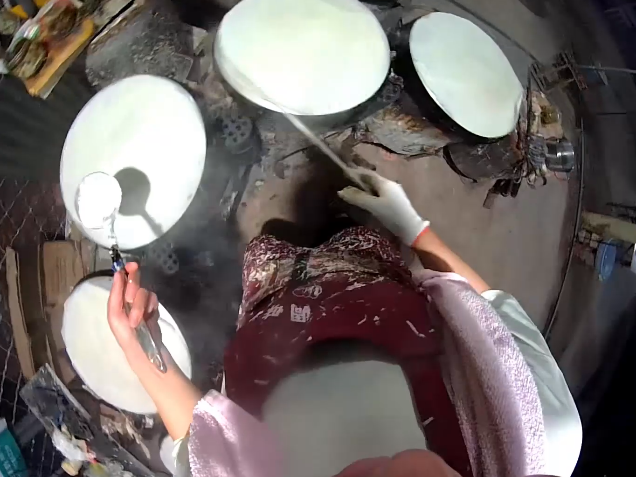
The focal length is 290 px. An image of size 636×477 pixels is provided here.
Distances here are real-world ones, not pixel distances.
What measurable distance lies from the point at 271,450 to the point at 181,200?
0.486 m

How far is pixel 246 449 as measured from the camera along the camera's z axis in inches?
6.43

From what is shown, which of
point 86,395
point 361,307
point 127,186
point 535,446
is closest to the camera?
point 535,446

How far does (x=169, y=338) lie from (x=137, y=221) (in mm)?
261

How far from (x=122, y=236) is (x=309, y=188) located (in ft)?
3.043

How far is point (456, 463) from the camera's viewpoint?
4.98 inches

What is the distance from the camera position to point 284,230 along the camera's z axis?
1.365m

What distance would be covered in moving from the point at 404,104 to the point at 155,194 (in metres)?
0.698

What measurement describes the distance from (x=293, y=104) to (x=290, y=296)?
1.254 feet

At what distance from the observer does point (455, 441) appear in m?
0.144

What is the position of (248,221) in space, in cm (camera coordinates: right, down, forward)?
(-32.3, -8.1, 130.8)

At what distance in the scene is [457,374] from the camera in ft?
0.655

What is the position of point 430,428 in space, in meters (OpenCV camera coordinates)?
(0.084, 0.134, 0.161)

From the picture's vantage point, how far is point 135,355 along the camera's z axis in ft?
0.983

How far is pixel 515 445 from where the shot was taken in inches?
4.35

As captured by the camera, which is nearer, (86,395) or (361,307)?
(361,307)

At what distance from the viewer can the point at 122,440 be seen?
688 millimetres

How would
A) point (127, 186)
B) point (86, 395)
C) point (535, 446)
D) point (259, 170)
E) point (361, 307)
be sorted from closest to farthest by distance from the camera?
1. point (535, 446)
2. point (361, 307)
3. point (127, 186)
4. point (86, 395)
5. point (259, 170)

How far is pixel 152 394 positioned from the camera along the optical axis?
12.39 inches

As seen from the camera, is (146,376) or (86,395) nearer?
(146,376)

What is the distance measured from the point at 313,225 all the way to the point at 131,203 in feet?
2.935

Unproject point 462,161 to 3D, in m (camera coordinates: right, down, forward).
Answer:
(0.686, -0.380, 1.214)
